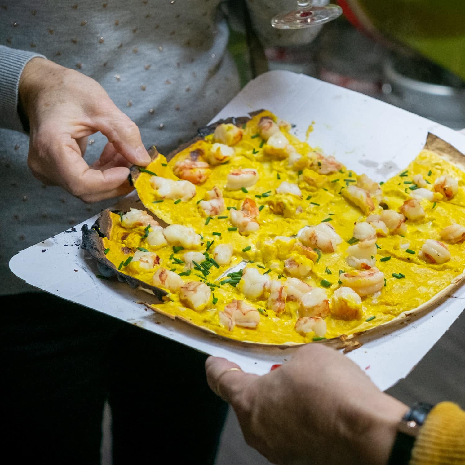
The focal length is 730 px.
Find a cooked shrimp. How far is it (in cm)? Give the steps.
Position in the image: (363, 281)
Edges: (340, 280), (383, 281)
Span in the image = sqrt((383 - 340)^2 + (281 - 280)^2) = 43 px
Actual span ≈ 3.6 cm
Distance = focal length * actual span / span in the image = 730 * 3.6 / 43 = 61.1 cm
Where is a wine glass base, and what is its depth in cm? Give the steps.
Position in the image: (306, 16)
Edges: (271, 23), (342, 10)
Span in the image = sqrt((342 - 271)^2 + (23 - 10)^2) = 72 px
Actual span ≈ 6.8 cm
Distance = focal length * actual span / span in the image = 730 * 6.8 / 72 = 68.9 cm
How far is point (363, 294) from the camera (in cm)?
61.1
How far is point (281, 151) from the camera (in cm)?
75.0
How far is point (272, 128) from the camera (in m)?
0.770
